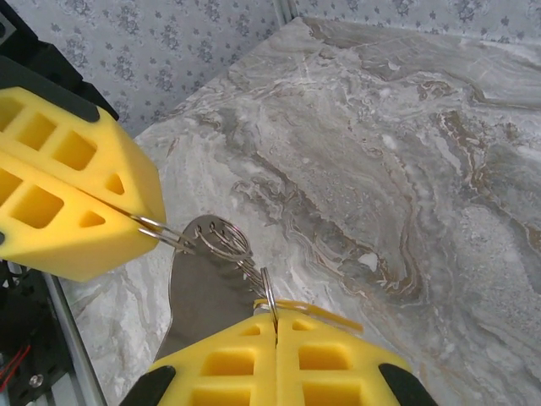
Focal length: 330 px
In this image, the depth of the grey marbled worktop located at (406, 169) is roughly 40.3 centimetres.
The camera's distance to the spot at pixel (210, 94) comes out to 67.3 centimetres.
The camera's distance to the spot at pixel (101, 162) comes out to 9.6 centimetres.
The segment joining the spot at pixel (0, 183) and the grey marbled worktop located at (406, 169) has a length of 39.5 centimetres.
